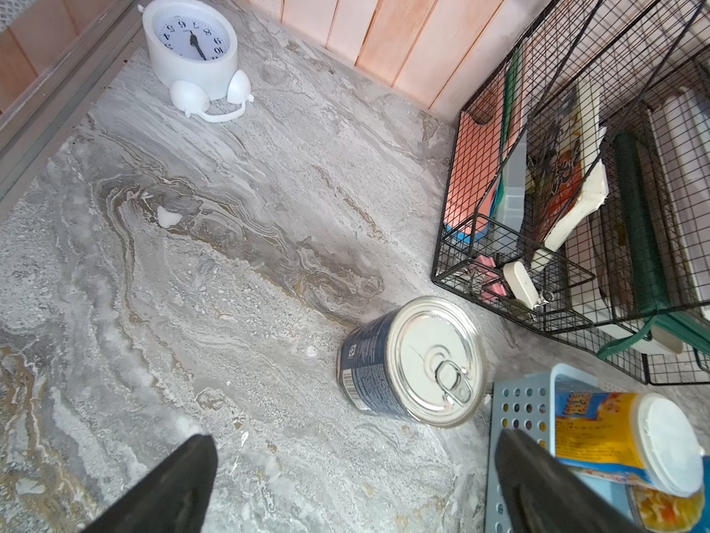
In this photo, does the point at (241, 427) lie less than 20 inches from the point the shot was taken from? Yes
The point at (241, 427) is how far from the point at (348, 455) in inches? Answer in a sentence. Taking depth into account, the point at (348, 455) and the point at (241, 427) are 3.9 inches apart.
Between the point at (573, 337) and the point at (360, 283), how far is it in inches? Answer in a sentence. The direct distance between the point at (360, 283) and the point at (573, 337) works out to 12.8 inches.
What depth would a depth sensor at the camera report for the point at (196, 239) in inches? Answer in a sentence. The range from the camera to the point at (196, 239) is 11.1 inches.
Has the point at (60, 202) got more than 4 inches of space between it and the camera? Yes
Find the depth of the point at (348, 455). (in inches) Answer in a sentence. As far as I can tell, the point at (348, 455) is 10.6 inches from the camera.
